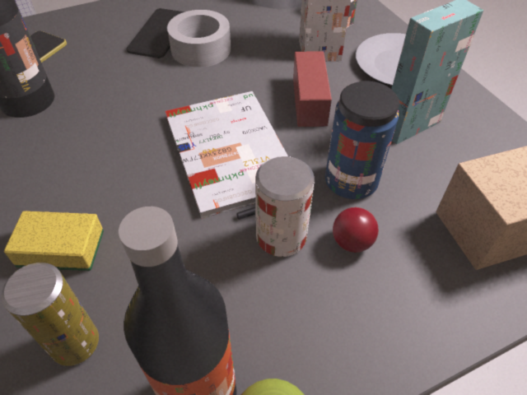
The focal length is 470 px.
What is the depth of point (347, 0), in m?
0.78
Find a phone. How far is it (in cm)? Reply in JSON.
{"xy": [153, 35], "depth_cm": 90.3}
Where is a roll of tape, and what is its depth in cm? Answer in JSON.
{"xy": [199, 47], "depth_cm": 82.3}
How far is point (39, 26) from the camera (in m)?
0.94
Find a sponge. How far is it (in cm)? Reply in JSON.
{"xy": [55, 239], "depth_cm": 57.4}
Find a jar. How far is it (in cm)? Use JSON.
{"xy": [361, 138], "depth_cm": 56.8}
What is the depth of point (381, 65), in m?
0.85
